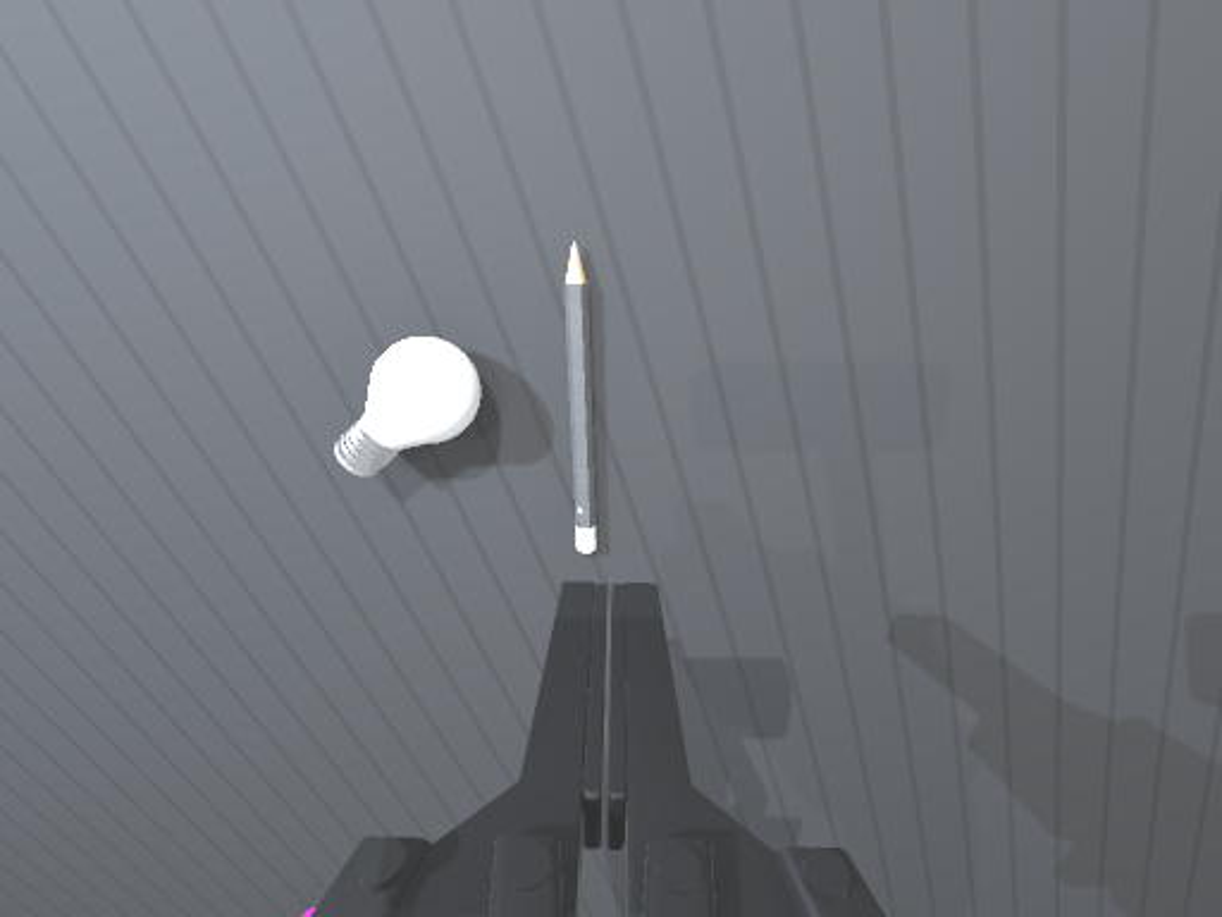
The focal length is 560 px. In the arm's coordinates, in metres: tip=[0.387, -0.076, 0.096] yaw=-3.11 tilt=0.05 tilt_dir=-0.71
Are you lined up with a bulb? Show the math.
Bulb: at (411, 402)
Where the gripper would land: (625, 409)
Error right in the picture ~ -0.062 m
Error up in the picture ~ 0.012 m
Picture right, in the arm's axes = (cos(yaw), sin(yaw)) = (cos(-3.11), sin(-3.11)) = (-1.000, -0.032)
Picture up, in the arm's axes = (-sin(yaw), cos(yaw)) = (0.032, -1.000)
Move = error right * picture right + error up * picture up = -0.062 * (-1.000, -0.032) + 0.012 * (0.032, -1.000) = (0.062, -0.010) m
Goal = tip + move = (0.387, -0.076) + (0.062, -0.010) = (0.449, -0.086) m
Distance to move = sqrt(0.062**2 + (-0.010)**2) = 0.063 m
Lined up (within 0.02 m)? 0.063 >= 0.02, so no
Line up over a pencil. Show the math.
Pencil: at (581, 402)
Where the gripper would land: (625, 409)
Error right in the picture ~ -0.015 m
Error up in the picture ~ 0.004 m
Picture right, in the arm's axes = (cos(yaw), sin(yaw)) = (cos(-3.11), sin(-3.11)) = (-1.000, -0.032)
Picture up, in the arm's axes = (-sin(yaw), cos(yaw)) = (0.032, -1.000)
Move = error right * picture right + error up * picture up = -0.015 * (-1.000, -0.032) + 0.004 * (0.032, -1.000) = (0.015, -0.004) m
Goal = tip + move = (0.387, -0.076) + (0.015, -0.004) = (0.402, -0.080) m
Distance to move = sqrt(0.015**2 + (-0.004)**2) = 0.016 m
Lined up before the move (within 0.02 m)? 0.016 < 0.02, so yes
